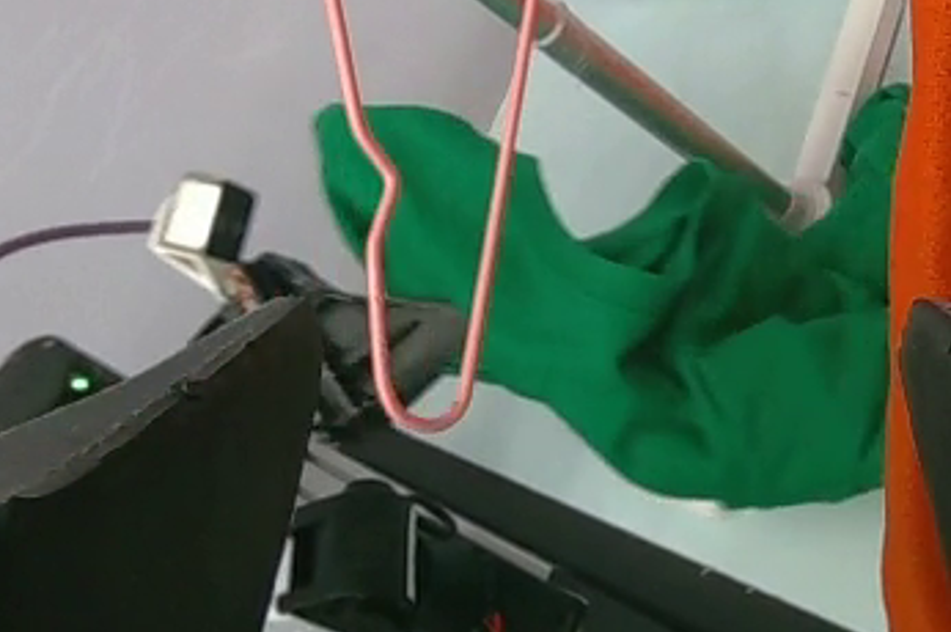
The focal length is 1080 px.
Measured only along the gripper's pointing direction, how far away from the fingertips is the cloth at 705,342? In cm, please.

Roughly 21.0 cm

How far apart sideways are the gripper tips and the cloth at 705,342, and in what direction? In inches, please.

Right 1.8 in

